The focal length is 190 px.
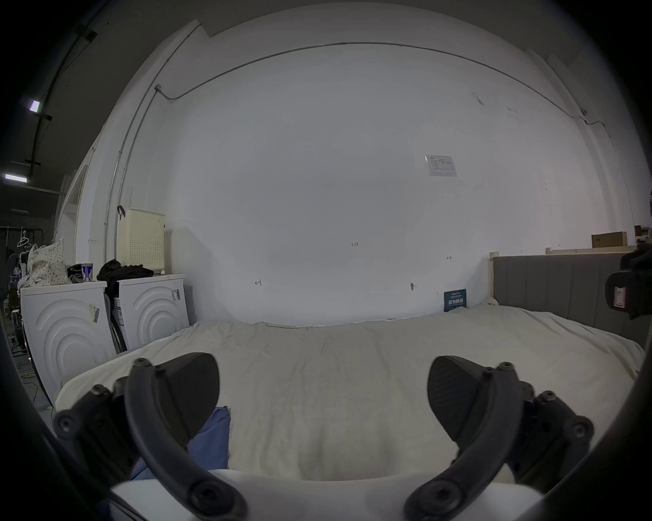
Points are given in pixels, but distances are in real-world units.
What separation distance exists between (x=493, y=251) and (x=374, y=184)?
0.986 m

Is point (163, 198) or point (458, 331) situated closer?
point (458, 331)

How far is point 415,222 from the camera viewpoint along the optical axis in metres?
1.112

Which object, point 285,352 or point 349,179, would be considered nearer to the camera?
point 285,352

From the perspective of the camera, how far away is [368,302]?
44.95 inches

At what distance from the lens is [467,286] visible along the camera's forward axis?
1065mm

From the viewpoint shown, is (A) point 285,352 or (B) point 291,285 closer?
(A) point 285,352

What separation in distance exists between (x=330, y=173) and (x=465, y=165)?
3.295ft

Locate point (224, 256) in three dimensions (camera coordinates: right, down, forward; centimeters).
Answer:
(-72.9, -3.8, 126.2)

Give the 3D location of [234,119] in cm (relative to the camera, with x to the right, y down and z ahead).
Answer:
(-80.5, -123.8, 126.6)

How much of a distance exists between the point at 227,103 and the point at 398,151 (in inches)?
64.47

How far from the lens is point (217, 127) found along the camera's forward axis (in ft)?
4.223

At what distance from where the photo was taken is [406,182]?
111.7cm

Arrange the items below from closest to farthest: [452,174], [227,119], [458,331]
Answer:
1. [458,331]
2. [452,174]
3. [227,119]

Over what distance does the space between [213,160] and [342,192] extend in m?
1.126

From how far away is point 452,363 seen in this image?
6.6cm

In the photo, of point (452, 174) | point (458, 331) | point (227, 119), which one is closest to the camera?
point (458, 331)

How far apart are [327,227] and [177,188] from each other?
1.446 metres

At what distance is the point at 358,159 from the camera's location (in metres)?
1.151

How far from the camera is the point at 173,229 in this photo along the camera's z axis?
1.337 meters

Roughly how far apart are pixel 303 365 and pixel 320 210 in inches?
35.13

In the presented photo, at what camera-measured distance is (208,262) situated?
4.203ft

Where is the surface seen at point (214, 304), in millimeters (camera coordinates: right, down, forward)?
(-838, 324, 1273)
